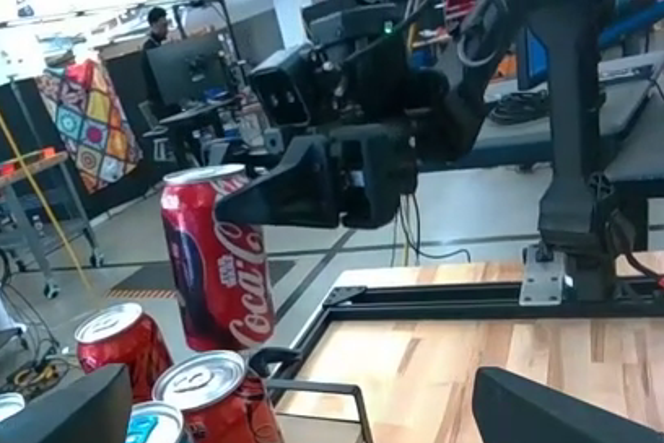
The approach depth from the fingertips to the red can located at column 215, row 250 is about 22 centimetres.
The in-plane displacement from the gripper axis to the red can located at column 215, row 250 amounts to 4 centimetres left and 3 centimetres down.
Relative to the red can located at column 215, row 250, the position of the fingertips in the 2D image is lower.
